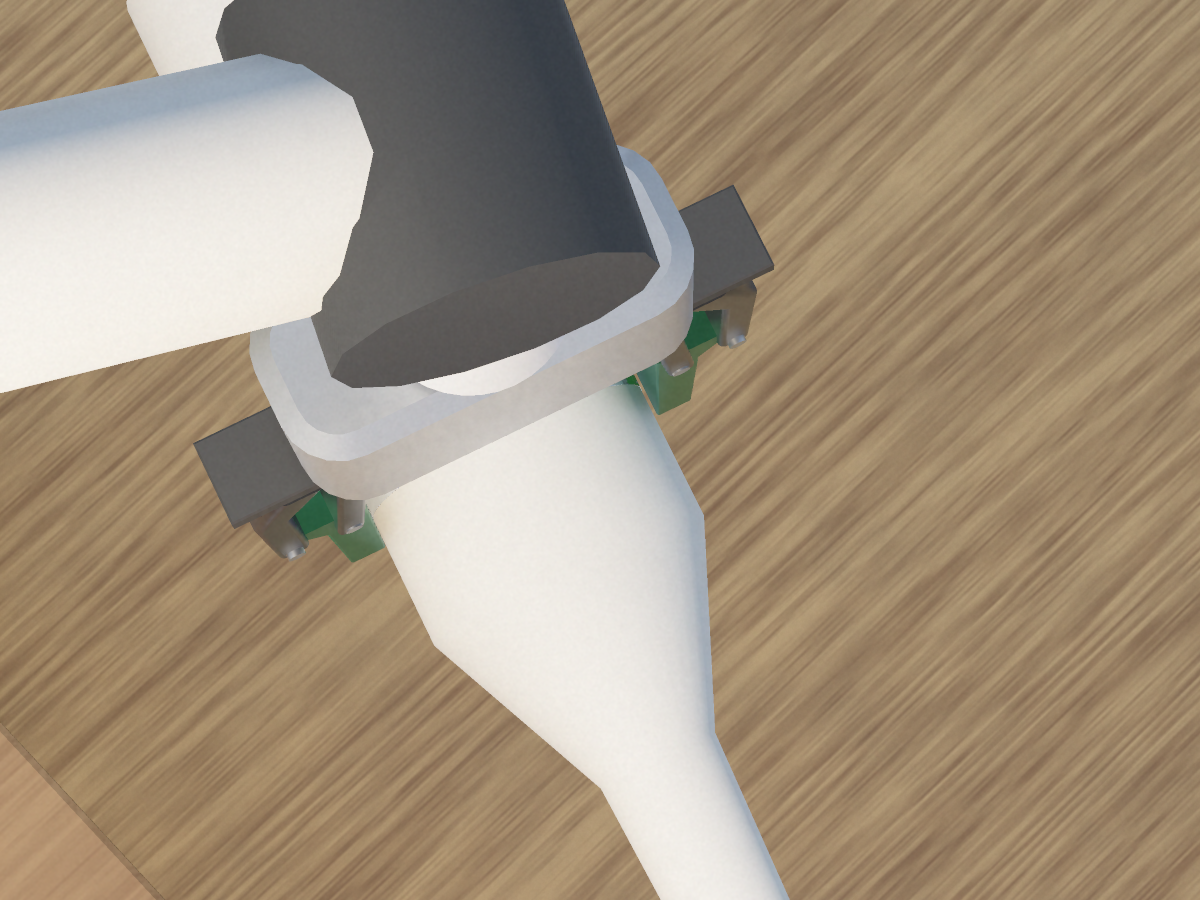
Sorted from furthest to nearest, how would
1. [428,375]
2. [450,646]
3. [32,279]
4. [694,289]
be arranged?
[450,646], [694,289], [428,375], [32,279]

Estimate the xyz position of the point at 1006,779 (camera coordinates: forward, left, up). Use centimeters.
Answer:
(201.4, -21.2, -17.1)

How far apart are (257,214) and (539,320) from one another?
6.3 cm

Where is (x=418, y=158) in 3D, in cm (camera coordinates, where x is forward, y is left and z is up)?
(65.8, 3.1, 5.0)

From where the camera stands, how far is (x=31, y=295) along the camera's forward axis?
2.104 feet

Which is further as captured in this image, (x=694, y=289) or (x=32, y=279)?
(x=694, y=289)

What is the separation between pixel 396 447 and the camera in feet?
2.66

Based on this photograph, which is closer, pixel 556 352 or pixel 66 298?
pixel 66 298

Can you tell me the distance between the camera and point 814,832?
2.01 meters

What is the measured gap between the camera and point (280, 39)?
67.0cm

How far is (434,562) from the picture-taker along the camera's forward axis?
3.142 ft

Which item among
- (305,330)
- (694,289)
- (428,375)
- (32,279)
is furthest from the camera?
(694,289)

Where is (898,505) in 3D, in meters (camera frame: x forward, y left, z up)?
(2.044, -0.158, -0.029)

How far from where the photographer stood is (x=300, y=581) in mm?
2032

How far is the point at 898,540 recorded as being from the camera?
2040 millimetres

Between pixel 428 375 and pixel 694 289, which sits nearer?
pixel 428 375

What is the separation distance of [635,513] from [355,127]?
303 millimetres

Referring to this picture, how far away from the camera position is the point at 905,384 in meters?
2.06

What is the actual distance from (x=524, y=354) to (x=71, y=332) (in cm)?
14.7

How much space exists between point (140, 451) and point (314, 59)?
139.5 cm

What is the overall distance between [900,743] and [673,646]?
1074 millimetres

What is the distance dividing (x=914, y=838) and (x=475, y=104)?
138.4 cm

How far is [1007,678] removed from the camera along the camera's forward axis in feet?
6.64
